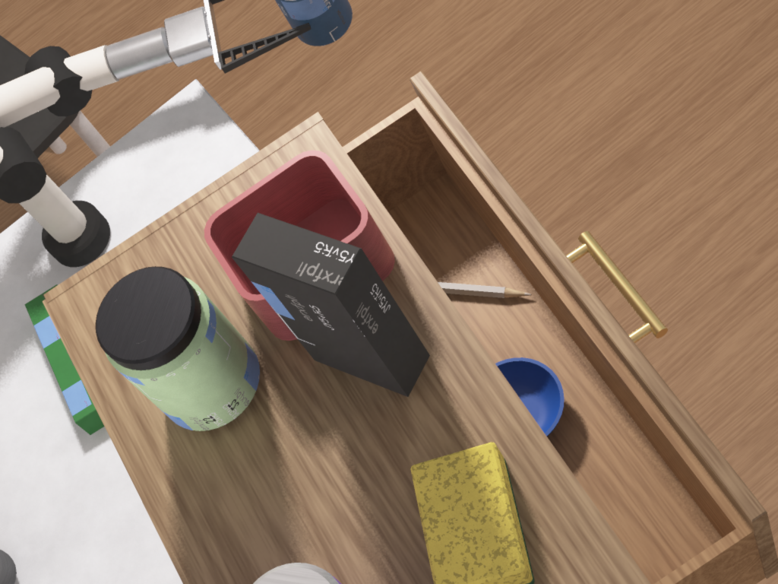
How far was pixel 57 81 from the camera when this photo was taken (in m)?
1.75

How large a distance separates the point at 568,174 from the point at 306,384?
155.3 centimetres

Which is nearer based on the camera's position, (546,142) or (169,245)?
(169,245)

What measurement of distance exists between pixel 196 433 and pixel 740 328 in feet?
4.71

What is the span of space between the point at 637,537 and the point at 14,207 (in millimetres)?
2055

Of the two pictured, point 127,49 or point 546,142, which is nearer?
point 127,49

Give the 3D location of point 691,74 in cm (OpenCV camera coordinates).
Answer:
(52.9, -38.1, 261.6)

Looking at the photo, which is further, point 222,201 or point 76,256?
point 76,256

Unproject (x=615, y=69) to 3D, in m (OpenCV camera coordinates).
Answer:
(0.404, -0.397, 2.667)

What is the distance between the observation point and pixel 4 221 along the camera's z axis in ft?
9.60

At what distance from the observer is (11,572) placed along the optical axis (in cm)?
159.3

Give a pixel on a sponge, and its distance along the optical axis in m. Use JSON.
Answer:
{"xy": [471, 518], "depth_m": 0.990}

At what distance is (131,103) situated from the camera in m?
2.97

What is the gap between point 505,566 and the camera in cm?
96.8

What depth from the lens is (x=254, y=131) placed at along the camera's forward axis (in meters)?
2.84

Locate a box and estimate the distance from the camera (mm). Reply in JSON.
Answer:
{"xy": [332, 303], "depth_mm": 962}

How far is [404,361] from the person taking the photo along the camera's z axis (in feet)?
3.47

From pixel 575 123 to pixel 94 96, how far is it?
1.00 meters

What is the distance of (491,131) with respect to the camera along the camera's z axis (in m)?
2.68
